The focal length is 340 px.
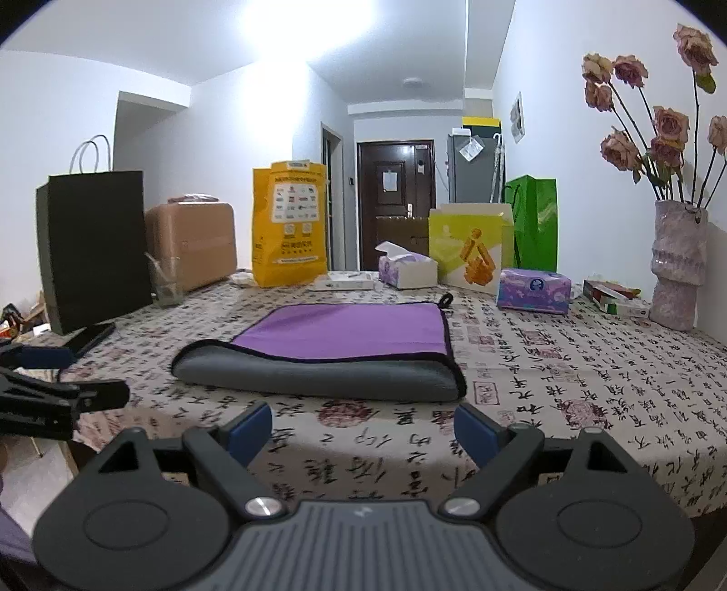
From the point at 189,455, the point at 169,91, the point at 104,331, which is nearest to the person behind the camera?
the point at 189,455

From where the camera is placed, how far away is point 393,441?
0.773 ft

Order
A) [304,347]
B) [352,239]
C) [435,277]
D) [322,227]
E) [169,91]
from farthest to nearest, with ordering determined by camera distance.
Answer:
[352,239]
[169,91]
[322,227]
[435,277]
[304,347]

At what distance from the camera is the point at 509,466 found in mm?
68

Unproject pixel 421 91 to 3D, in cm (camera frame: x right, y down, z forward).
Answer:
(75.4, -317.4, 371.4)

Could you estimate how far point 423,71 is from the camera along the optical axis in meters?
3.07

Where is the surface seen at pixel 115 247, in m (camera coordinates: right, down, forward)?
(-0.539, -0.171, 0.565)

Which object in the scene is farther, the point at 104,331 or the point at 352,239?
the point at 352,239

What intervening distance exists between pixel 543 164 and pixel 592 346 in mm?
1737

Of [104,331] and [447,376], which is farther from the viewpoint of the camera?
[104,331]

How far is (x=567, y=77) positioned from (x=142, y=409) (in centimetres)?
178.8

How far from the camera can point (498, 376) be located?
0.33 metres

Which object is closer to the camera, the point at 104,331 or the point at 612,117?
the point at 104,331

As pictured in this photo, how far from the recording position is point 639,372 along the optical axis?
0.30 meters

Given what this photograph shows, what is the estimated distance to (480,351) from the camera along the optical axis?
15.61 inches

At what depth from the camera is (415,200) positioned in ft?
15.99

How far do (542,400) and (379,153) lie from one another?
207.41 inches

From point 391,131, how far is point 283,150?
8.111 feet

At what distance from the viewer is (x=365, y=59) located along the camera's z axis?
2813 mm

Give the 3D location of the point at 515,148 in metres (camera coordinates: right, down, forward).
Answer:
(1.234, -1.464, 2.305)

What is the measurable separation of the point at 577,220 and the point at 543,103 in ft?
2.71

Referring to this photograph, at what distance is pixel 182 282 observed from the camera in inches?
29.22

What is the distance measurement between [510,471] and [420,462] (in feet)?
0.53
